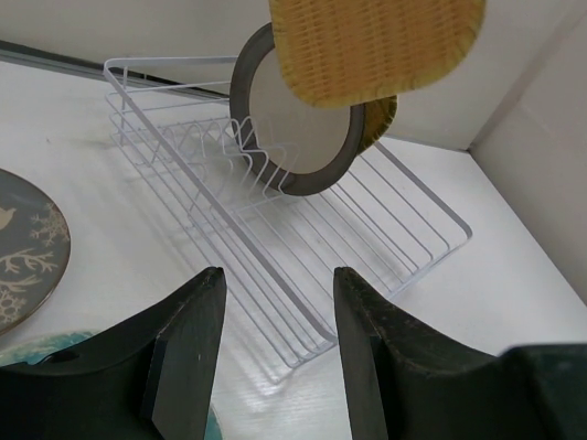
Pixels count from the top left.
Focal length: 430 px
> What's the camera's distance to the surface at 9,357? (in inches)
Somewhere near 13.4 inches.
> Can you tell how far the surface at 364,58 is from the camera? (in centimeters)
About 38.0 centimeters.
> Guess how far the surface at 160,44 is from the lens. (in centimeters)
Looks like 66.2 centimeters.
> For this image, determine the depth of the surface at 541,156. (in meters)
I'd estimate 0.926 meters.
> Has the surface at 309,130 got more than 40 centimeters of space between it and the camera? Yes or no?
Yes.
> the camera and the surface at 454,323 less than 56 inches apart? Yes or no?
Yes.
